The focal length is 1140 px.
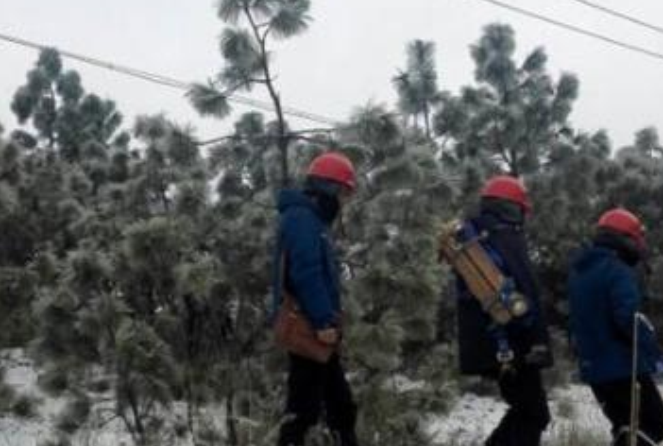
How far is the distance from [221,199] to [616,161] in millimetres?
8741

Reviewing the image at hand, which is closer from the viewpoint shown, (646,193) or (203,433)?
(203,433)

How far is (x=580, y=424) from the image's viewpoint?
309 inches

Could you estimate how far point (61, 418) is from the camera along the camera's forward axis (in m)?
7.00

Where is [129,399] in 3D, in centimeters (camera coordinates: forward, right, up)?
(659, -117, -102)

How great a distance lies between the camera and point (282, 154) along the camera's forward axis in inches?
292

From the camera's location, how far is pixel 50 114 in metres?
22.9

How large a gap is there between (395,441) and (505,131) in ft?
23.2

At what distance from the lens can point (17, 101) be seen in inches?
903

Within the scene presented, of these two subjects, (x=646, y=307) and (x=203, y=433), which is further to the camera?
(x=646, y=307)

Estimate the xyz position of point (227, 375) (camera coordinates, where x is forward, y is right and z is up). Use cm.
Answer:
(679, -62, -91)

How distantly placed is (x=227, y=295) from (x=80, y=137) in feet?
52.2

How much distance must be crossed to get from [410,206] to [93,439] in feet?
9.57

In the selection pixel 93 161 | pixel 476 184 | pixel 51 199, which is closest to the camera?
pixel 476 184

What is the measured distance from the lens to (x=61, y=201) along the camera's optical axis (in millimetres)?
12535

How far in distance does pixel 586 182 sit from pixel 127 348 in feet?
25.7

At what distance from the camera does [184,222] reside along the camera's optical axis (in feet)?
22.7

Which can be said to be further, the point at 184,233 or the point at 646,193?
the point at 646,193

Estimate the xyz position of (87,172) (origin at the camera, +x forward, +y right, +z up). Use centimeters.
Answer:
(1622, -346, 71)

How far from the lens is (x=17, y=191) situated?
11.3m

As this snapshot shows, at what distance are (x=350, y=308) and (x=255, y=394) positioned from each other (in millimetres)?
844

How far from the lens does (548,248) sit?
1381 cm

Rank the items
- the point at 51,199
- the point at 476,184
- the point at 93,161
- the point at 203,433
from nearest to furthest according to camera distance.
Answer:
the point at 203,433 < the point at 476,184 < the point at 51,199 < the point at 93,161
